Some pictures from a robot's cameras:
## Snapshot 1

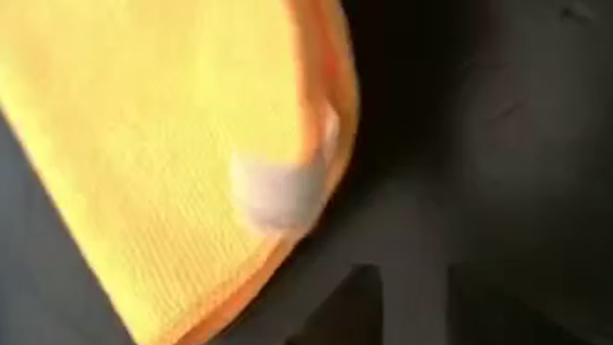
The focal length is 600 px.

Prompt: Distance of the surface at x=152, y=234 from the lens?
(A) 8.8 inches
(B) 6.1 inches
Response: B

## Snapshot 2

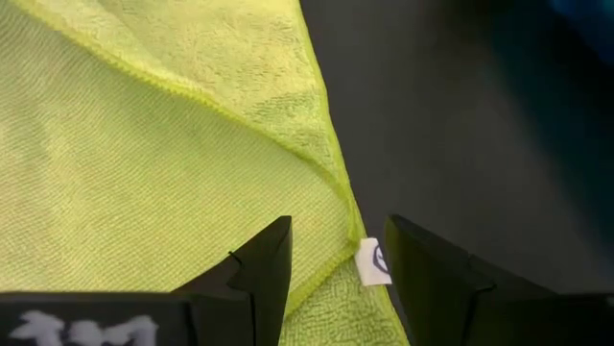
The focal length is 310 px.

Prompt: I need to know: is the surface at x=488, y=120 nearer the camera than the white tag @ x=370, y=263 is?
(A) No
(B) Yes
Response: A

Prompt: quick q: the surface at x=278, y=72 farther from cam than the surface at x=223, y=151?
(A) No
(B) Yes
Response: B

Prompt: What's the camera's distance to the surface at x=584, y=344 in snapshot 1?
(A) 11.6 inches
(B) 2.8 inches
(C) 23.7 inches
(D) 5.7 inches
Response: B

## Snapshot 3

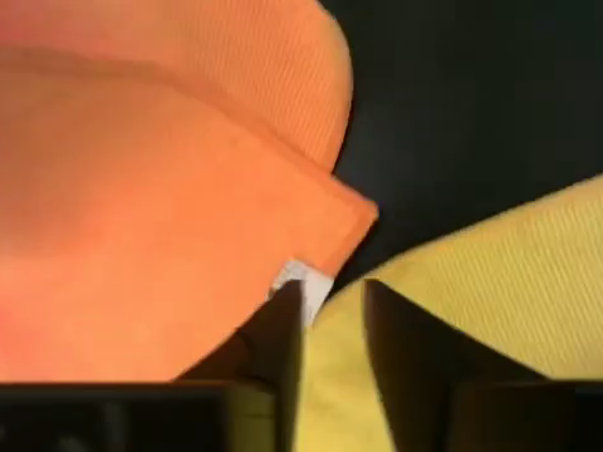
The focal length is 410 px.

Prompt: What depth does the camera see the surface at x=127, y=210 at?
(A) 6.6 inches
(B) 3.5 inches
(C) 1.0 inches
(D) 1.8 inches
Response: A

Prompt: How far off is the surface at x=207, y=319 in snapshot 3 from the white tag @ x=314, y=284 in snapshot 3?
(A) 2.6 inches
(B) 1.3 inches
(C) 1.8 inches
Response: C

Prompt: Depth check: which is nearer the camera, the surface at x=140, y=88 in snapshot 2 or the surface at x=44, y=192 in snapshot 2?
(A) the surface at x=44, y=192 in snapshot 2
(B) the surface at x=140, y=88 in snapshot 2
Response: A

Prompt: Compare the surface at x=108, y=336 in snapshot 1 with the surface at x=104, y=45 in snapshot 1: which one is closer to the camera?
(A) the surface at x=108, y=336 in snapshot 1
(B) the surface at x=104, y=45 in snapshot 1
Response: B

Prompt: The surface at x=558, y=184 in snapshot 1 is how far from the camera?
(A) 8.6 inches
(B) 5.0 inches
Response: B

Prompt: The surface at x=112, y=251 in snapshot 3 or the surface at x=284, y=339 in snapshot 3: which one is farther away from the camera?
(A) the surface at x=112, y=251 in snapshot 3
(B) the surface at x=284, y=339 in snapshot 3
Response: A

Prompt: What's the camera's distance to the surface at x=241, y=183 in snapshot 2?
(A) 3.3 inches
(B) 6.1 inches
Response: B

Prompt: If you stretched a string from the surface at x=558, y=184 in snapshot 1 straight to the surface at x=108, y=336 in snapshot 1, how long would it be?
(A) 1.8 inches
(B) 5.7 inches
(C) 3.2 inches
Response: B

